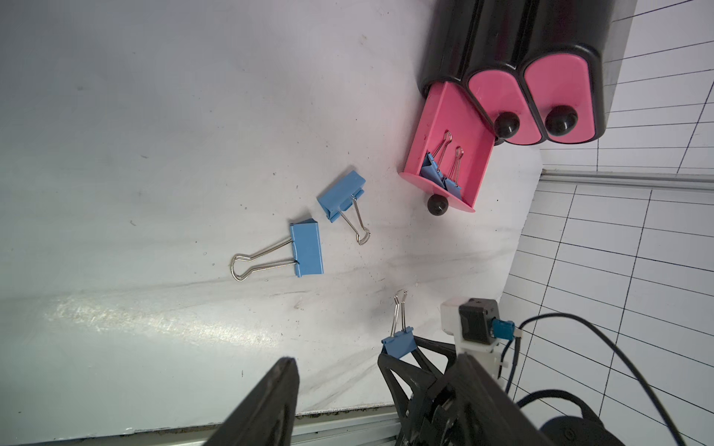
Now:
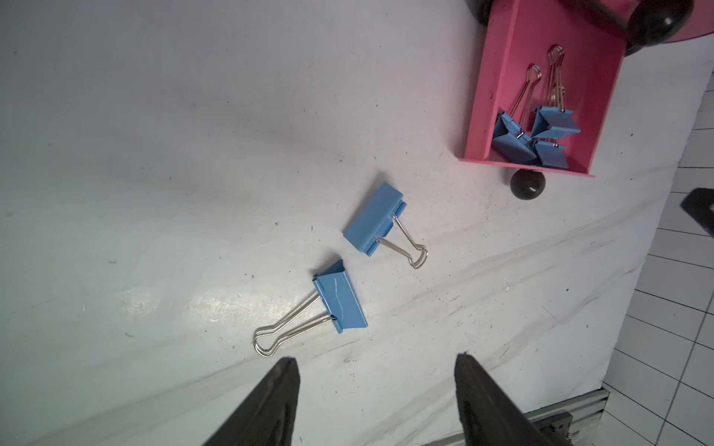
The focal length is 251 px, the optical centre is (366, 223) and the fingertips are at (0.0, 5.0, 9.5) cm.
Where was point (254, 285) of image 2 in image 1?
[244, 216]
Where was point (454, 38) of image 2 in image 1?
[407, 98]
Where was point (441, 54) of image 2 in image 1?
[399, 104]
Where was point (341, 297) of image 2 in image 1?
[307, 246]
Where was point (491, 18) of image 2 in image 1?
[429, 95]
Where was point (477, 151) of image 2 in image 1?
[412, 169]
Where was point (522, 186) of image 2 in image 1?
[434, 205]
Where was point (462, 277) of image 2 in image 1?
[389, 264]
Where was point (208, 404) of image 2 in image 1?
[177, 311]
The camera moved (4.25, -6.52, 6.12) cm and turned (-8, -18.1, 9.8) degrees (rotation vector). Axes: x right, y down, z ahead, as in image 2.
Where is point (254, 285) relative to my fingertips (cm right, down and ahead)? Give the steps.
Match in image 1: (244, 216)
Lens distortion: small
Without the rotation = (244, 216) rotated by (8, 18.1, -9.8) degrees = (328, 196)
Shift in y = 196 - 285 = -89 px
Pixels from centre = 196 - 223 = -27 px
Depth = (focal length * move down - pixels from centre * move ahead) / shift = (251 * (-6.52) - (-27) * 6.12) / (-89) = (-1636.52 - (-165.24)) / (-89) = -1471.28 / (-89) = 16.5 cm
Right of the camera ~ -7.5 cm
Down from the camera ~ 3.8 cm
From the fingertips = (right, down, depth) - fingertips = (-7.5, 3.8, 16.5) - (0.0, 5.0, 9.5) = (-7.5, -1.2, 7.0) cm
Between the fingers? no
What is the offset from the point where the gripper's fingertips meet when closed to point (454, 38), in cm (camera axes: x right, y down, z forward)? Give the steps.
Match in image 1: (407, 98)
Lens distortion: small
Without the rotation = (407, 98) rotated by (8, 18.1, -9.8) degrees = (473, 21)
Shift in x = 473 - 454 = 19 px
Pixels from centre = 473 - 366 = 107 px
Depth = (focal length * move right - pixels from centre * move ahead) / shift = (251 * 4.25 - 107 * 6.12) / 19 = (1066.75 - 654.84) / 19 = 411.91 / 19 = 21.7 cm
Right of the camera ~ 7.6 cm
Down from the camera ~ -15.0 cm
From the fingertips = (right, down, depth) - fingertips = (7.6, -15.0, 21.7) - (0.0, 5.0, 9.5) = (7.6, -20.0, 12.2) cm
Between the fingers? no
